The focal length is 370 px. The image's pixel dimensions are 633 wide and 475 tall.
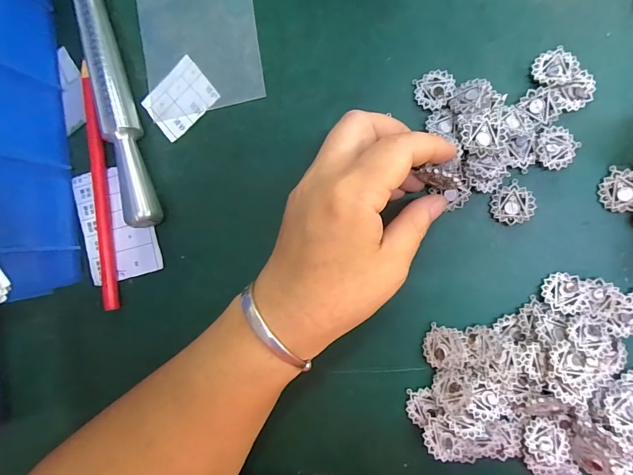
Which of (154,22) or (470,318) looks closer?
(470,318)

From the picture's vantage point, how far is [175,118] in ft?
0.836

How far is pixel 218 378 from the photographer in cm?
18.3

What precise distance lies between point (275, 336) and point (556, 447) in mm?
166

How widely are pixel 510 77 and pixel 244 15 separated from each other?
0.171m

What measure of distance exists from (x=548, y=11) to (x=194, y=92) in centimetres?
22.2

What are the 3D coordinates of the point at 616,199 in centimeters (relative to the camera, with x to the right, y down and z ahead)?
(16.6, -2.1, 19.5)

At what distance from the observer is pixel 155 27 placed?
25.4 cm

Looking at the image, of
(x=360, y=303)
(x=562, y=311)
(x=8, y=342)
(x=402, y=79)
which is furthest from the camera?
(x=8, y=342)

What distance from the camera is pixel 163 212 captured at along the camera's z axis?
25.7cm

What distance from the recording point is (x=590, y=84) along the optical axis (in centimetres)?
19.8

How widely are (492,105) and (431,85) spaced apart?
38 millimetres

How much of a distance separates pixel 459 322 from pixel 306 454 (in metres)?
0.131

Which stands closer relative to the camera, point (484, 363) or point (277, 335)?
point (277, 335)

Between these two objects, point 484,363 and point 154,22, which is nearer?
point 484,363

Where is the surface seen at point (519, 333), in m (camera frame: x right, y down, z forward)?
(0.116, 0.055, 0.204)

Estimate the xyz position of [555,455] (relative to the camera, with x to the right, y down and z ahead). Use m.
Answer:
(0.130, 0.118, 0.194)

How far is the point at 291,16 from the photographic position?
0.779 feet

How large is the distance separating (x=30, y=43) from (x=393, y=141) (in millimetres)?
246

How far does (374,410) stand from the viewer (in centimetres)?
23.0

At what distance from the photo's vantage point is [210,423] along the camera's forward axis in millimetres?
187

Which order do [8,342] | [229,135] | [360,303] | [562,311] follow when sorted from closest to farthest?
[360,303] < [562,311] < [229,135] < [8,342]

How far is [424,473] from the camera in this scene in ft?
0.729
